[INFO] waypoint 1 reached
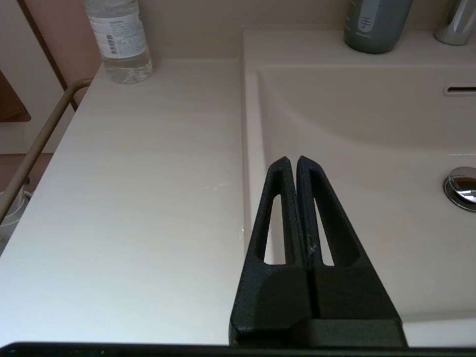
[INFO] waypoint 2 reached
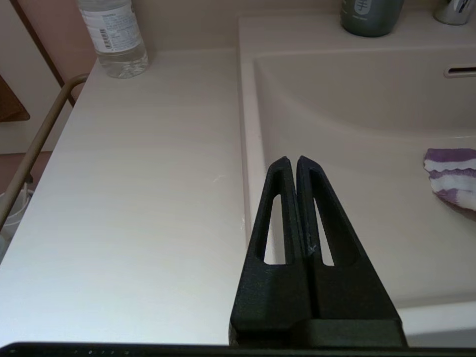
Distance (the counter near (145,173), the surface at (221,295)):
165 millimetres
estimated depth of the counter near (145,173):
363 millimetres
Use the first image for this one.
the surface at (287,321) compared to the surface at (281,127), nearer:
the surface at (287,321)
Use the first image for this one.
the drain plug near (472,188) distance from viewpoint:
396 millimetres
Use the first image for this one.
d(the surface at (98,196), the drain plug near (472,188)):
457 millimetres
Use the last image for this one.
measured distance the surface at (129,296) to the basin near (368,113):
379 millimetres
